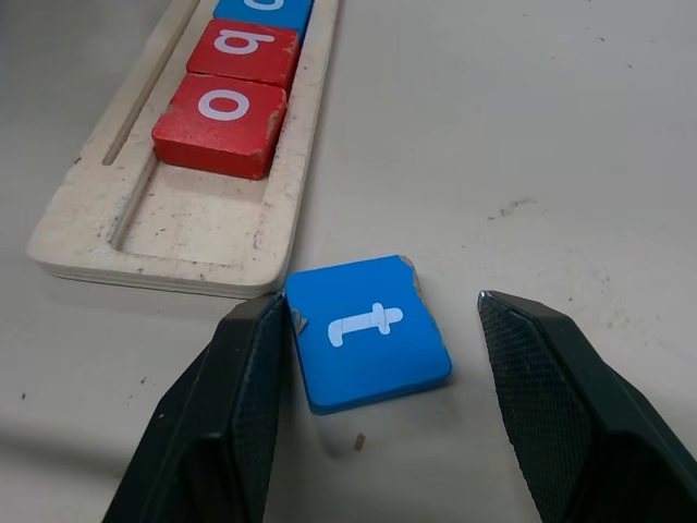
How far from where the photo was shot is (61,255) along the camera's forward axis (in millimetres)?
95

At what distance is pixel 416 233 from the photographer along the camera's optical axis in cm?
11.0

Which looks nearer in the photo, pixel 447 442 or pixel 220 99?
pixel 447 442

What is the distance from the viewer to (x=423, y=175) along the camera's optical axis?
121mm

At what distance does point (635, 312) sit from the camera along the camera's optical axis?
0.10 metres

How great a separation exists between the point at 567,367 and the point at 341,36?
0.14 metres

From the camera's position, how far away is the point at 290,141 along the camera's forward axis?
12.0 centimetres

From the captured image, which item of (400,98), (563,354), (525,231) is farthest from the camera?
(400,98)

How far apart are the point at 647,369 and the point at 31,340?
0.13 metres

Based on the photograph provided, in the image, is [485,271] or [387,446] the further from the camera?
[485,271]

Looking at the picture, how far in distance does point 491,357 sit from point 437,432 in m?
0.02

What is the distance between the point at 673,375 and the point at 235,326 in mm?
96

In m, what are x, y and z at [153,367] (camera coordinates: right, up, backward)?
(-0.039, -0.022, -0.087)

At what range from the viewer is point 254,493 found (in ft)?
0.23

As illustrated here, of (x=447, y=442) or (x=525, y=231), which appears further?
(x=525, y=231)

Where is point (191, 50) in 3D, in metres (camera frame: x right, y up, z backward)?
(-0.049, 0.068, -0.137)

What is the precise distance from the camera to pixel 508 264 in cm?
10.8

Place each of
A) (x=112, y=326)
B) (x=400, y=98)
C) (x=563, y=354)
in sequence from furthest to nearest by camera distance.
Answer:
(x=400, y=98) > (x=112, y=326) > (x=563, y=354)

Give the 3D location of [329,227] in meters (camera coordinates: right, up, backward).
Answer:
(-0.003, 0.009, -0.109)

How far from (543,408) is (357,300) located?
1.64 inches

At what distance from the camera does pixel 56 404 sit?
0.08 meters

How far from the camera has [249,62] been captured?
12.9 cm

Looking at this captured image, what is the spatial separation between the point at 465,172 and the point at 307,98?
52 mm
